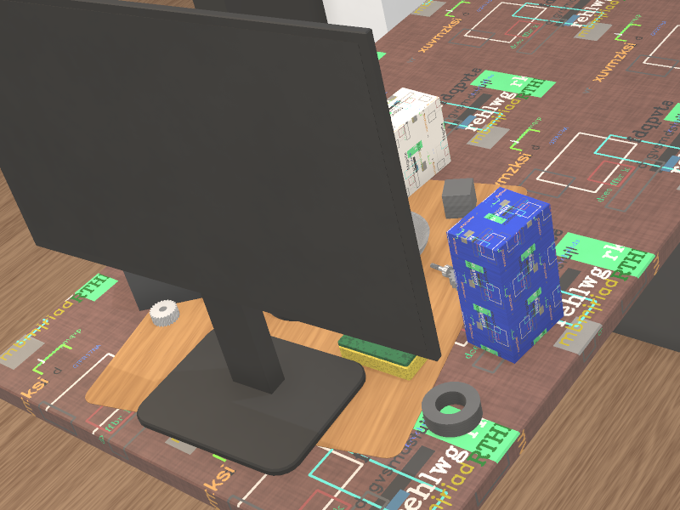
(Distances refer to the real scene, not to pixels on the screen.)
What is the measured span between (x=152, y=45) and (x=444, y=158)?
2.085ft

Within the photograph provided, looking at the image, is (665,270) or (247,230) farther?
(665,270)

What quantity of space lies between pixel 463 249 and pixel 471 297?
65 mm

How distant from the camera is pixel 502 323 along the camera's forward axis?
1.204 m

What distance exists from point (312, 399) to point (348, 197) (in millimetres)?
341

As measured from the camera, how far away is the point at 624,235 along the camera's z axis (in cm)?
136.1

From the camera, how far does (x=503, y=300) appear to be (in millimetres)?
1179

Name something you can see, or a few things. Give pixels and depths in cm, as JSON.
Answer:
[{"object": "monitor", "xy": [222, 199], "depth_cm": 106.9}, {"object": "box", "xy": [507, 273], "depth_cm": 116.6}]

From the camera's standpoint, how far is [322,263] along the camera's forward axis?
1.043 m

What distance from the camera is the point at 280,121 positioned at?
956 mm

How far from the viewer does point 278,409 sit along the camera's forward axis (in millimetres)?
1237

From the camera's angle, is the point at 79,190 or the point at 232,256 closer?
the point at 232,256

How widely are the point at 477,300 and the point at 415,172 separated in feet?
1.102

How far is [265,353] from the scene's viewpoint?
48.54 inches

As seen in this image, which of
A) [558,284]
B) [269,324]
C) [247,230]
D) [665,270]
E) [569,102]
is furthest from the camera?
[665,270]

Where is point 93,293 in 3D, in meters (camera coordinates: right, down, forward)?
(-0.317, 0.050, 1.493)

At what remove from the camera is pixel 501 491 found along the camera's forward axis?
218.1 cm

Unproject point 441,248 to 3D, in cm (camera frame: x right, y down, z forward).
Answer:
(12.4, -0.8, 141.4)
